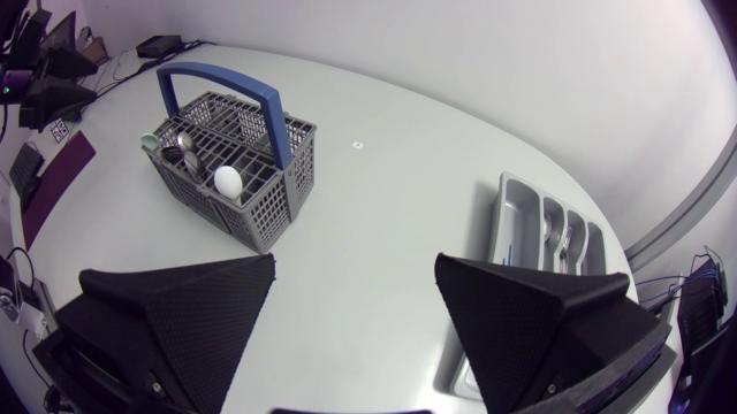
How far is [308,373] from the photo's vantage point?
249mm

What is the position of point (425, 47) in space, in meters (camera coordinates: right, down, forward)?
(0.161, -0.348, 0.539)

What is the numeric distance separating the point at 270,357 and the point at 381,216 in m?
0.253

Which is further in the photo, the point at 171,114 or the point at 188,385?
the point at 171,114

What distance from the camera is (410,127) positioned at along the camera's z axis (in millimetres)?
534

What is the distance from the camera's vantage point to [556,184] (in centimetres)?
49.7

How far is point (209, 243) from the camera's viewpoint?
330 millimetres

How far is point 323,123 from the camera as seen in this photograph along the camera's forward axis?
506 millimetres

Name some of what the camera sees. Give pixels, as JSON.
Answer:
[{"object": "basket", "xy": [234, 165]}]

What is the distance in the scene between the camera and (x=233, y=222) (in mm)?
289

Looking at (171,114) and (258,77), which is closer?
(171,114)

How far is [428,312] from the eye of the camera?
311 mm

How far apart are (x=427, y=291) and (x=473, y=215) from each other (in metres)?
0.163

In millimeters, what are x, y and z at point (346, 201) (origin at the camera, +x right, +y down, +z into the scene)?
(-18, 12, 401)

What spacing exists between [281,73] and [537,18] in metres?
0.640

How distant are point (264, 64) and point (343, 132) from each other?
0.377 metres

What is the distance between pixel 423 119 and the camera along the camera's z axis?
0.558m

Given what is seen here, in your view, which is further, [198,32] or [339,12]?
[198,32]
